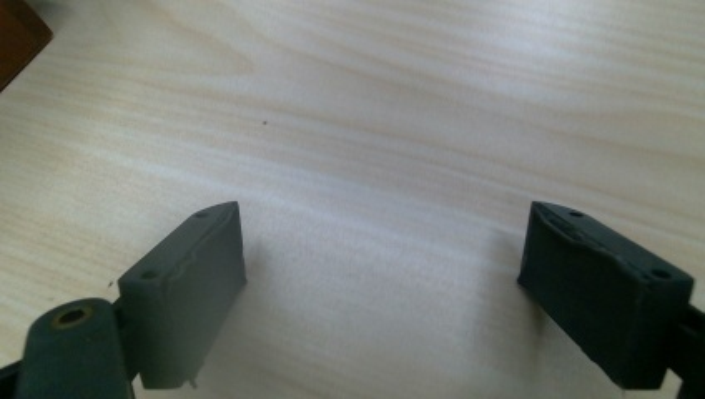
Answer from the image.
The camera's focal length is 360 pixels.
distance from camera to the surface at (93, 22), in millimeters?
146 mm
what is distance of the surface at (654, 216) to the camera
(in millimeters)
112 mm
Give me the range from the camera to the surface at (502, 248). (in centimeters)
10.8 cm
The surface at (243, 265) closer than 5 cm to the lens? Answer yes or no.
no
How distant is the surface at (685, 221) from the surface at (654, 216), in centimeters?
0.9 cm
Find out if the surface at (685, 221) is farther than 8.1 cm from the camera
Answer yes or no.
yes
